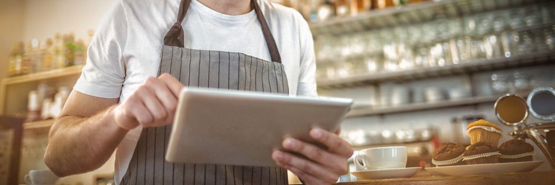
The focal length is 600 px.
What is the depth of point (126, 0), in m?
1.37
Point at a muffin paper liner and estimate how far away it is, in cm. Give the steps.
Pixel: (480, 155)
Endpoints: (462, 159), (500, 153)
Size in pixels = sqrt((500 - 462)**2 + (159 - 153)**2) = 38 px
Actual size ~ 7.6 cm
Depth = focal length * actual size / size in pixels = 600 * 7.6 / 38 = 120.0 cm
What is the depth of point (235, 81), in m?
1.31
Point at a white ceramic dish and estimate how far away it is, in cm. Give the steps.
Pixel: (485, 168)
Endpoints: (426, 170), (542, 163)
Size in pixels = sqrt((542 - 426)**2 + (170 - 163)**2) = 116 px
Actual size ~ 22.1 cm
Depth = focal length * actual size / size in pixels = 600 * 22.1 / 116 = 114.3 cm
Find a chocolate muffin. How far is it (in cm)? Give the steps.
Pixel: (481, 154)
Endpoints: (463, 155), (500, 153)
Size in pixels = sqrt((500 - 463)**2 + (155 - 153)**2) = 37 px
Actual size ~ 7.4 cm
Depth = focal length * actual size / size in pixels = 600 * 7.4 / 37 = 120.0 cm
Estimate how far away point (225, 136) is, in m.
0.99
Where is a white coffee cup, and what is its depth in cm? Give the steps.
Pixel: (381, 158)
Endpoints: (353, 161), (406, 156)
Size in pixels = sqrt((406 - 353)**2 + (161 - 156)**2) = 53 px
Actual size ~ 11.4 cm
Depth = focal length * actual size / size in pixels = 600 * 11.4 / 53 = 129.1 cm
